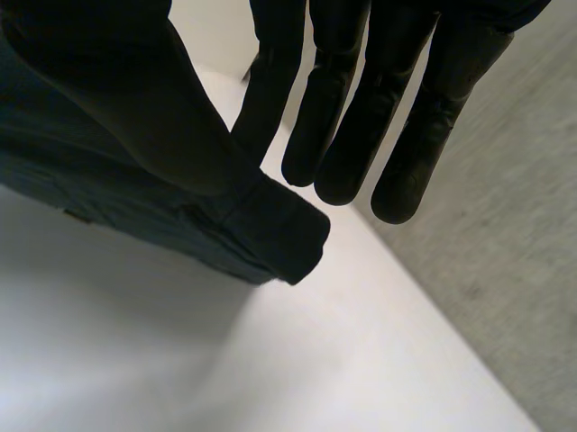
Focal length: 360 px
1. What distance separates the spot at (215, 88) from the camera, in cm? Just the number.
82.3
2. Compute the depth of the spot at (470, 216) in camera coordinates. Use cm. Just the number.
62.7
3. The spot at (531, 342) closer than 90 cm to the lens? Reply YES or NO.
YES
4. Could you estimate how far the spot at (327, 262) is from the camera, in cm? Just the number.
53.4
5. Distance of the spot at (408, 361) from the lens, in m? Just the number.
0.477
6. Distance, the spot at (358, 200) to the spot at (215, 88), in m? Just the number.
0.416
